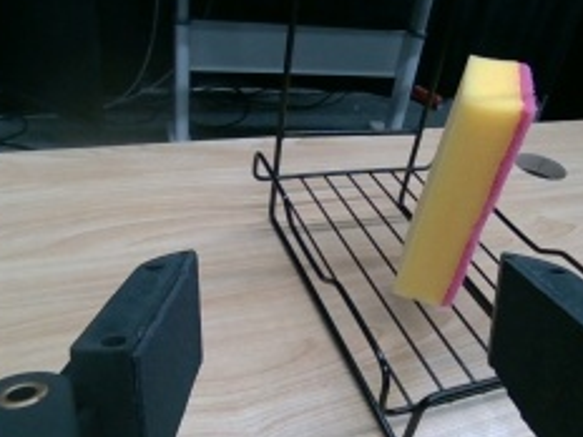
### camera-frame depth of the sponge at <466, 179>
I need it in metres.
0.238 metres

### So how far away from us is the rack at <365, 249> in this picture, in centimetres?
37.2 centimetres

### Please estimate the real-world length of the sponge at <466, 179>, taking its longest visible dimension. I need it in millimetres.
123 millimetres

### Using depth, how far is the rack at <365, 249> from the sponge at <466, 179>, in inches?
5.5 inches

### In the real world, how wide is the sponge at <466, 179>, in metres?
0.030 metres

